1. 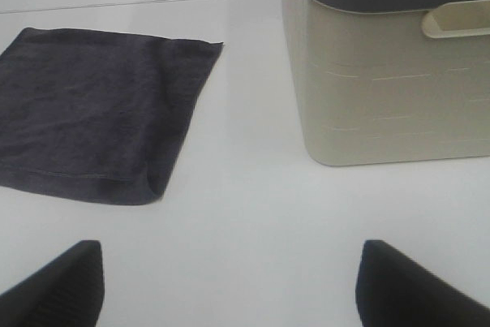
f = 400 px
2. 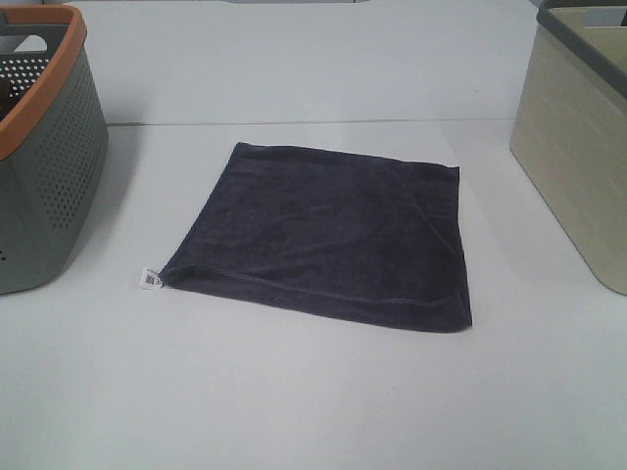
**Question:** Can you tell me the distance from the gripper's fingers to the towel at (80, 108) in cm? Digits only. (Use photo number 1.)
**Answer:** 43.2

